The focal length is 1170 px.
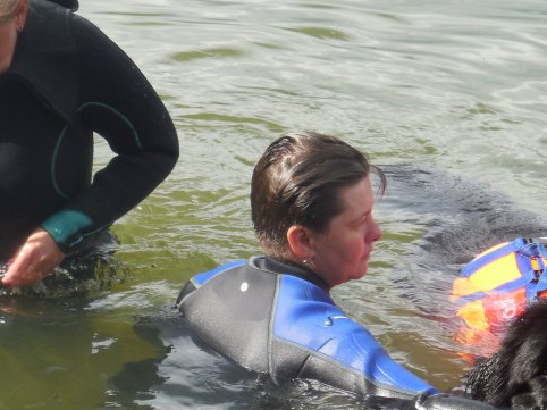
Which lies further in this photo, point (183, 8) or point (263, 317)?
point (183, 8)

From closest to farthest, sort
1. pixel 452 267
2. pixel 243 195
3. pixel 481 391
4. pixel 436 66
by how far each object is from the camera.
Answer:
pixel 481 391, pixel 452 267, pixel 243 195, pixel 436 66

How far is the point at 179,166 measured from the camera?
6.40 m

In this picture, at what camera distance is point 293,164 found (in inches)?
158

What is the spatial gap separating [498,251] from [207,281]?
122 centimetres

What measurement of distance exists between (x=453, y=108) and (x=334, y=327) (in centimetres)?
373

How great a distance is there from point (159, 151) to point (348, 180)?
959mm

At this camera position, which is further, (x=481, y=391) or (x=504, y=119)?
(x=504, y=119)

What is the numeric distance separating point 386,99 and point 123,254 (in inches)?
105

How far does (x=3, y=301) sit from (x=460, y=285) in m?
1.82

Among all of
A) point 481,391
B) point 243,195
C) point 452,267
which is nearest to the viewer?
point 481,391

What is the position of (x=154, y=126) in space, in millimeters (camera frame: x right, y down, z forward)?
(-456, -301, 4557)

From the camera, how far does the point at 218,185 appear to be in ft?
20.2

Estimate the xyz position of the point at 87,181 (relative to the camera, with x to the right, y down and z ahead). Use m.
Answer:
(-0.74, -0.09, 4.71)

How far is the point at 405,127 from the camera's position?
6.95 meters

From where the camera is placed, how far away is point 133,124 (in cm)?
453

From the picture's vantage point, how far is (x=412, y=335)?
4701mm

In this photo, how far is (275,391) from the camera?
12.6 feet

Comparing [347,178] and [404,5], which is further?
[404,5]

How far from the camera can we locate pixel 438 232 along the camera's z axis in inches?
216

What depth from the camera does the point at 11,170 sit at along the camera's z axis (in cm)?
441

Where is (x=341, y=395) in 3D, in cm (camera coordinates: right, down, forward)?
(21, 61, 372)

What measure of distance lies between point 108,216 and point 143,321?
0.42m
